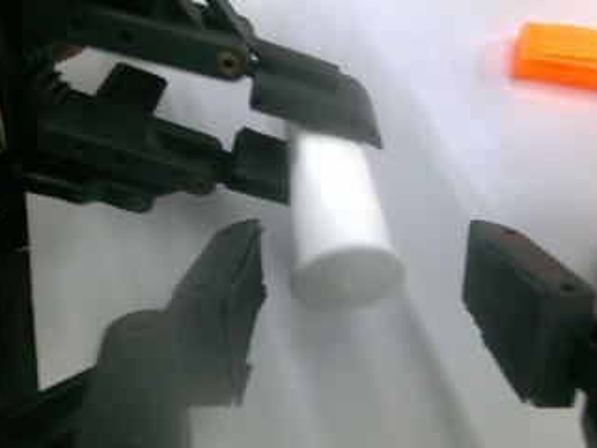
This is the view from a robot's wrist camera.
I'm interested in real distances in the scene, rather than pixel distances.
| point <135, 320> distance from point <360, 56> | 17.0 cm |
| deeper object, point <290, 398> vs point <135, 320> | Point <290, 398> |
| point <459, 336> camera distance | 14.8 cm |
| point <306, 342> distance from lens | 15.7 cm |
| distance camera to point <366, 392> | 14.8 cm |
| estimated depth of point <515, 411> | 13.7 cm |
